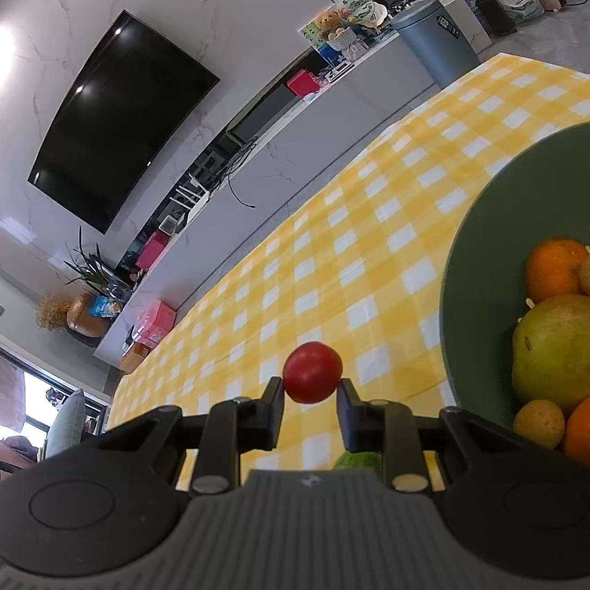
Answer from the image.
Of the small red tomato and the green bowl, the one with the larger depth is the green bowl.
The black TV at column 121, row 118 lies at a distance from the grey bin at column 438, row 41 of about 61 inches.
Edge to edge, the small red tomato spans 1 inch.
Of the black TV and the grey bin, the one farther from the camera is the black TV.
